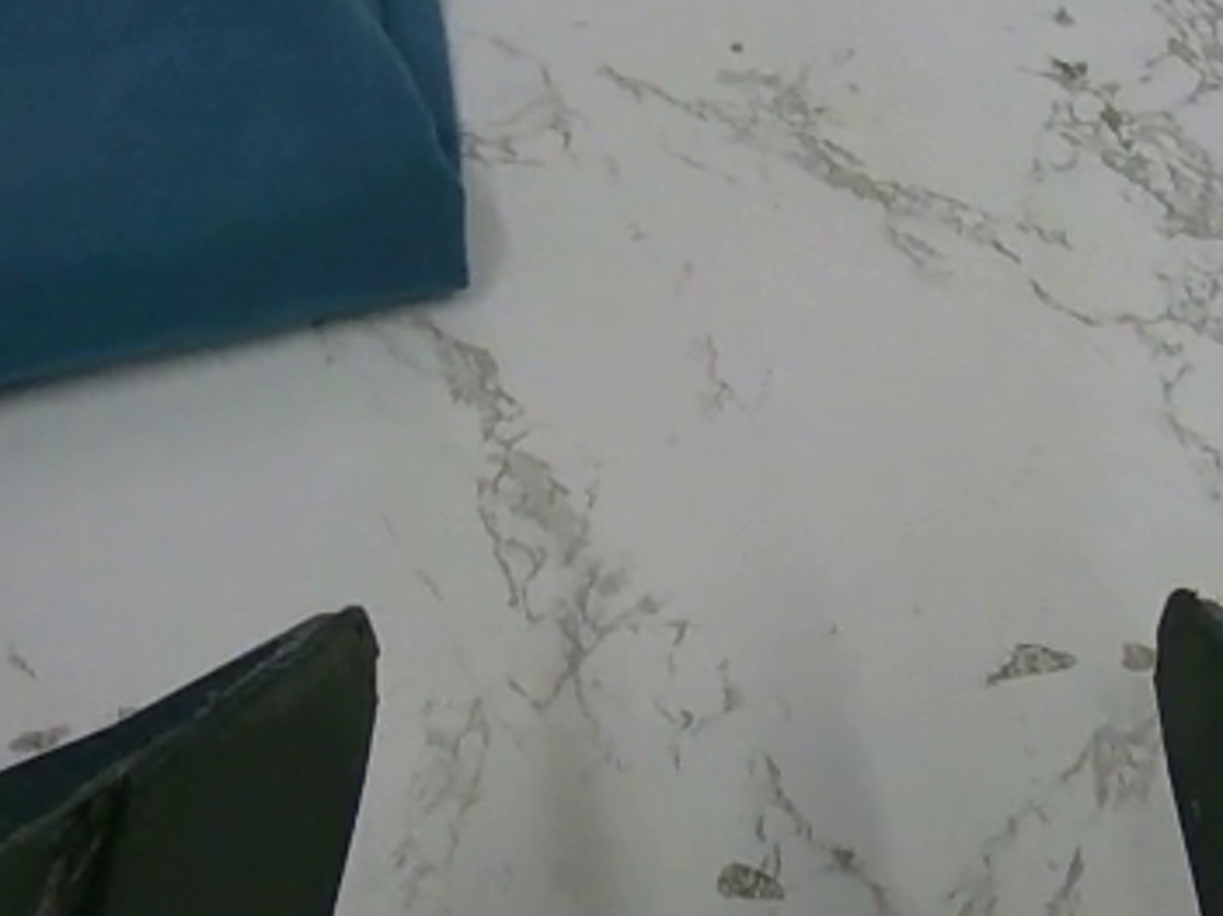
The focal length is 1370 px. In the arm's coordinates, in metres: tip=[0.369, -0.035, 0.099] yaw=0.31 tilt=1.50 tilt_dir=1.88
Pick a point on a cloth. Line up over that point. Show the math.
Cloth: pixel (50, 64)
Going straight down, the gripper lands at: (790, 898)
Offset right in the picture: about -0.150 m
Offset up in the picture: about 0.160 m
Picture right, in the arm's axes = (cos(yaw), sin(yaw)) = (cos(0.31), sin(0.31)) = (0.952, 0.305)
Picture up, in the arm's axes = (-sin(yaw), cos(yaw)) = (-0.305, 0.952)
Move = offset right * picture right + offset up * picture up = -0.150 * (0.952, 0.305) + 0.160 * (-0.305, 0.952) = (-0.192, 0.107) m
Goal = tip + move = (0.369, -0.035) + (-0.192, 0.107) = (0.177, 0.072) m
Distance to move = sqrt((-0.192)^2 + 0.107^2) = 0.220 m
Lined up to begin with (within 0.02 m)? 0.220 >= 0.02, so no
